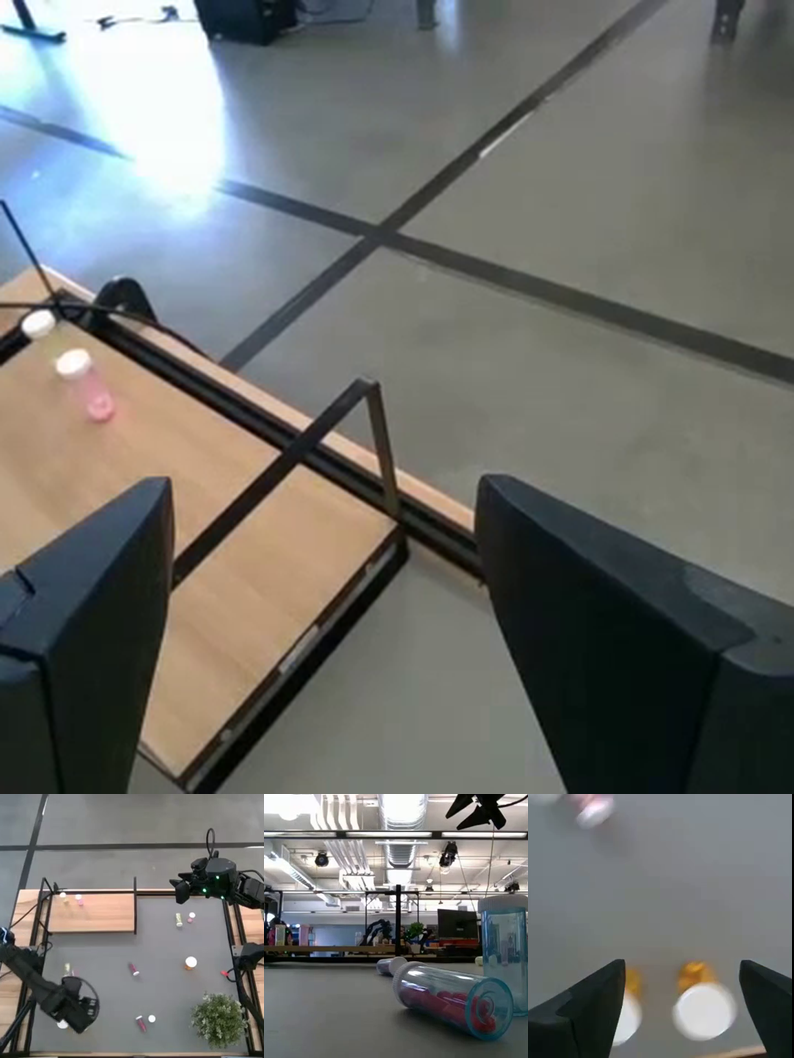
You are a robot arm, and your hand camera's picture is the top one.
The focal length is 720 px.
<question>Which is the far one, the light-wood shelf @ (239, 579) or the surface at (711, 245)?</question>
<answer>The surface at (711, 245).</answer>
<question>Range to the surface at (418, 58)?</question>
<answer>2.99 m.</answer>
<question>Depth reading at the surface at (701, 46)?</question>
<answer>2.67 m.</answer>
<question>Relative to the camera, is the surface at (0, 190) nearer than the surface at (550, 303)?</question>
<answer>No.</answer>
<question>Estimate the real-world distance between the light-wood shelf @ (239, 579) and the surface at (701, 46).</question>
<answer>2.83 m.</answer>
